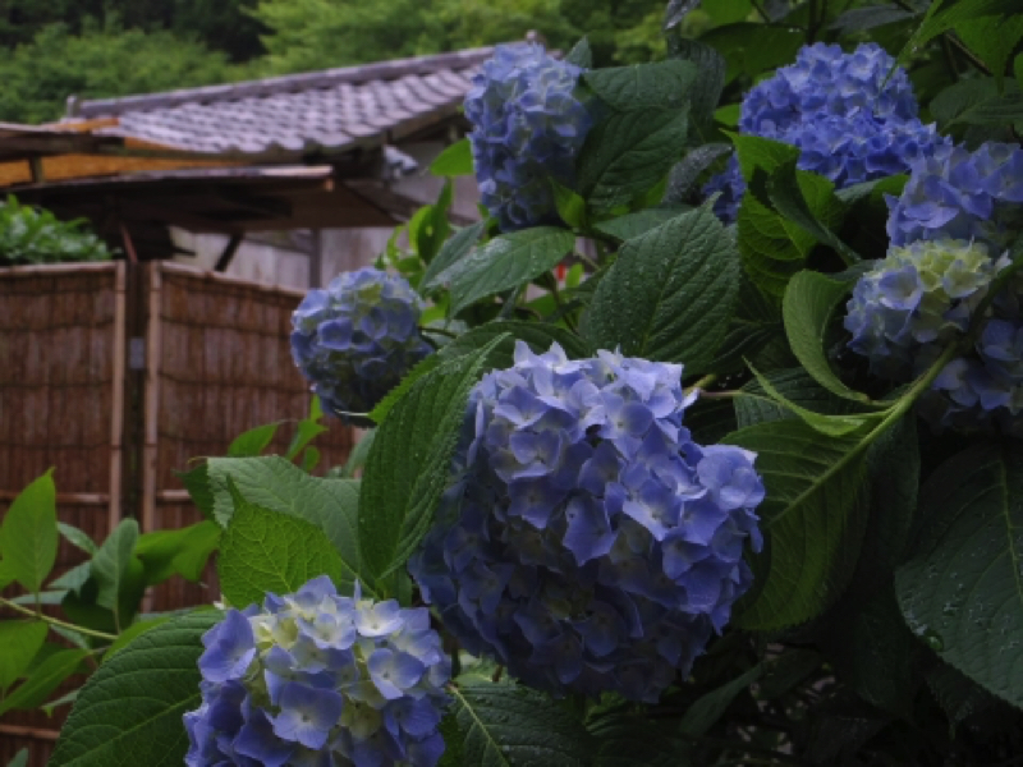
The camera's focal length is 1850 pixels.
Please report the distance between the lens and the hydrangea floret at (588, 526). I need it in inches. ~36.3 inches.
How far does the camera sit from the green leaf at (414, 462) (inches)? ~38.1 inches.
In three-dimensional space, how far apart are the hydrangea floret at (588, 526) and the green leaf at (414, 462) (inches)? ~4.1 inches.
